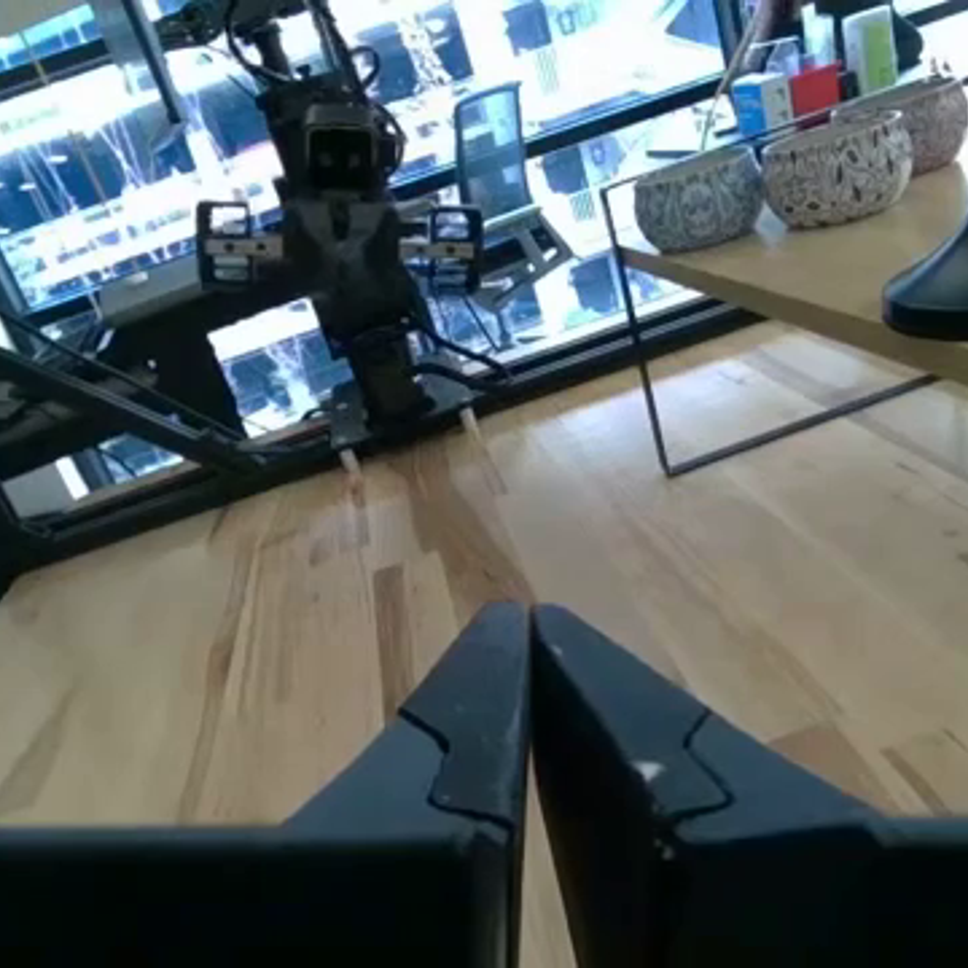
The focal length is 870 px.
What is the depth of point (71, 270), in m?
3.688
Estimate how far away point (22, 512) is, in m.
0.935
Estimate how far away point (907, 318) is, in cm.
24.9
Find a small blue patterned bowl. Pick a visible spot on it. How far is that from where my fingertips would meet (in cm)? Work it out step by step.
Where the fingertips would meet: at (542, 636), depth ≈ 10.9 cm
Small blue patterned bowl: at (697, 197), depth ≈ 42.5 cm
Ahead = object depth - fingertip depth = 42.5 - 10.9 = 31.6 cm
Right of the fingertips ≈ 10.7 cm
Down from the fingertips ≈ -16.1 cm
Total distance = √(ahead² + right² + down²) = √(31.6² + 10.7² + (-16.1)²) = 37.0 cm
